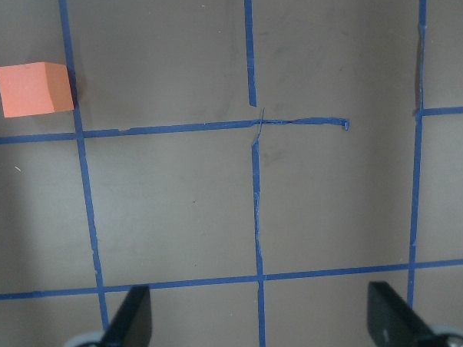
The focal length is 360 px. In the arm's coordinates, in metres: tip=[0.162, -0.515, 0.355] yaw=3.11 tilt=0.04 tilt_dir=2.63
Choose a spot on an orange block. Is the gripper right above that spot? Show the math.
Orange block: pixel (34, 89)
Where the gripper would land: (231, 174)
Gap right in the image ≈ -0.232 m
Gap up in the image ≈ 0.120 m
Image right, in the arm's axes = (cos(yaw), sin(yaw)) = (cos(3.11), sin(3.11)) = (-1.000, 0.032)
Image up, in the arm's axes = (-sin(yaw), cos(yaw)) = (-0.032, -1.000)
Move = gap right * image right + gap up * image up = -0.232 * (-1.000, 0.032) + 0.120 * (-0.032, -1.000) = (0.228, -0.127) m
Goal = tip + move = (0.162, -0.515) + (0.228, -0.127) = (0.390, -0.642) m
Length of the move = sqrt(0.228^2 + (-0.127)^2) = 0.261 m
Lined up (within 0.02 m)? 0.261 >= 0.02, so no
